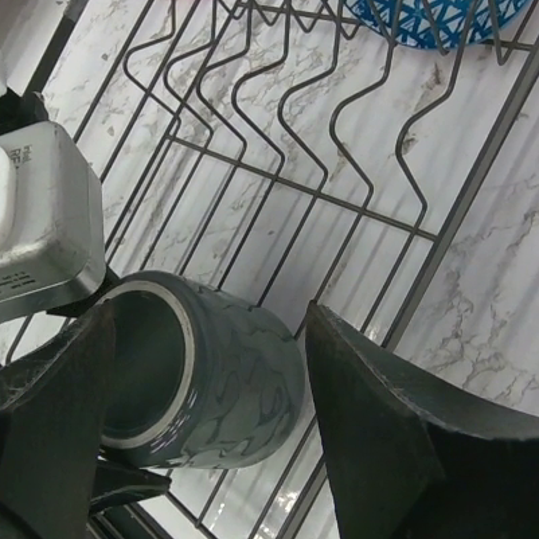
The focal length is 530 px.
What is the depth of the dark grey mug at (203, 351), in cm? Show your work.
True span ≈ 7.8 cm
Opposite edges: (203, 286), (203, 467)
Span in pixels = 467 - 286 = 181 px
Depth = focal length · true span / span in pixels = 530 · 7.8 / 181 = 22.8 cm
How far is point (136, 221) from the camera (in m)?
0.40
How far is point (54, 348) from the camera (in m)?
0.11
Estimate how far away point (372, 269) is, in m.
0.29
